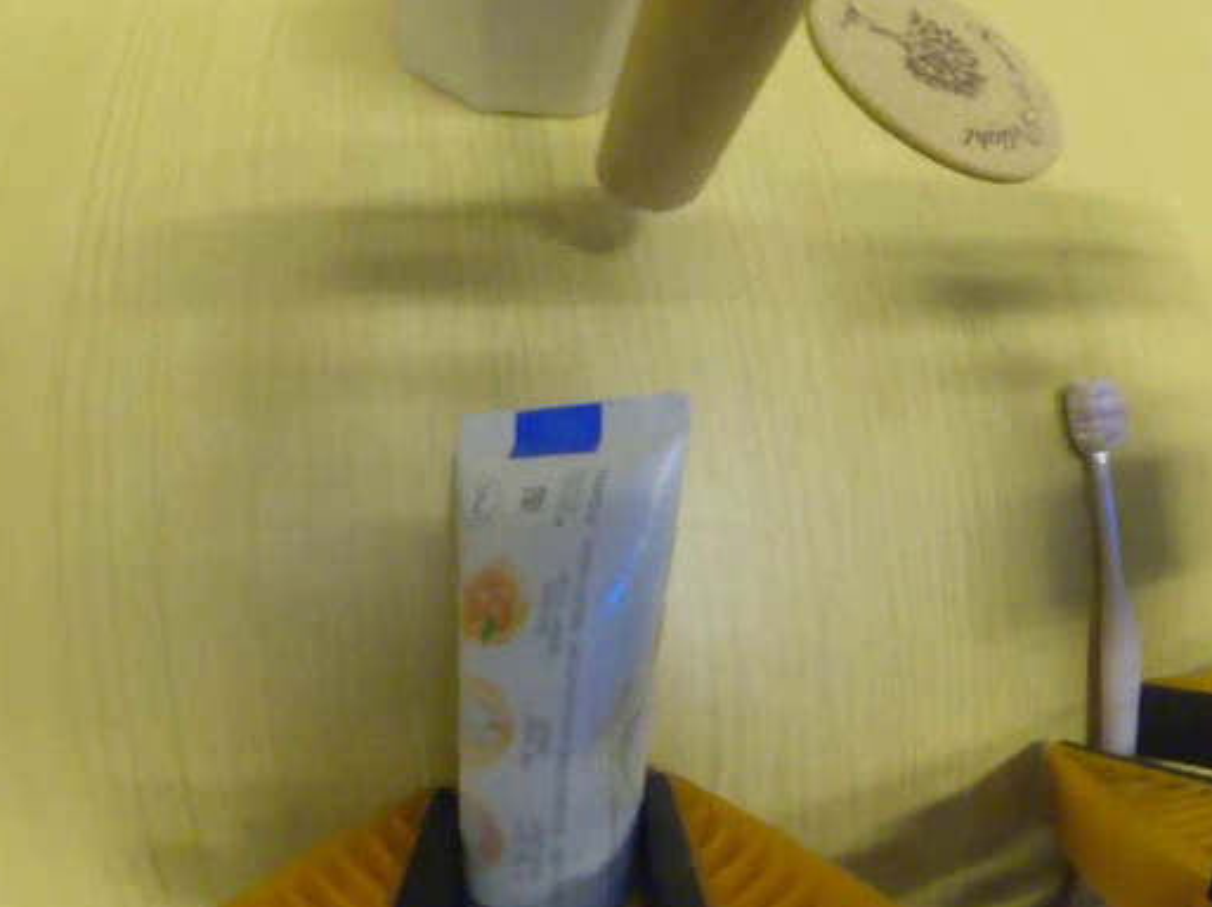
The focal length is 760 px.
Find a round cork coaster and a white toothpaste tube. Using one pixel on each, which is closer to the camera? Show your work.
Round cork coaster: at (922, 60), depth ~ 17.8 cm
White toothpaste tube: at (575, 466), depth ~ 11.7 cm
Depths: 11.7 < 17.8
Answer: white toothpaste tube
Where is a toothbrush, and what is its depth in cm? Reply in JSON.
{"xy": [1090, 402], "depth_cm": 17.0}
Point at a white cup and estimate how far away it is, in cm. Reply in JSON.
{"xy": [502, 29], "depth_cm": 12.7}
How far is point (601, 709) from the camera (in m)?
0.112
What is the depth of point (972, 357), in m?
0.170
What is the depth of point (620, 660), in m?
0.113
